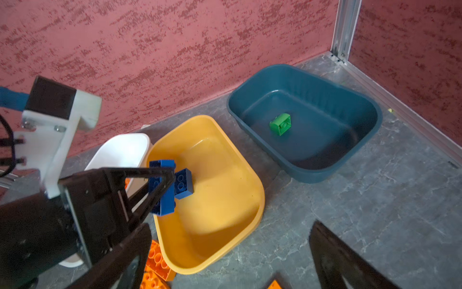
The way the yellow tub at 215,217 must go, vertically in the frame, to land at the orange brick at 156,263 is down.
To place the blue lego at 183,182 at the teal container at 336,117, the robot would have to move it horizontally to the right in the image.
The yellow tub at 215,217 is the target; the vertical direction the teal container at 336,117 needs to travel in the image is down.
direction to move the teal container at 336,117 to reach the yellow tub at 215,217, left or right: left
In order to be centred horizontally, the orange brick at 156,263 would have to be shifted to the right.
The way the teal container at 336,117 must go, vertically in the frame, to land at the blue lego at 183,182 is down.
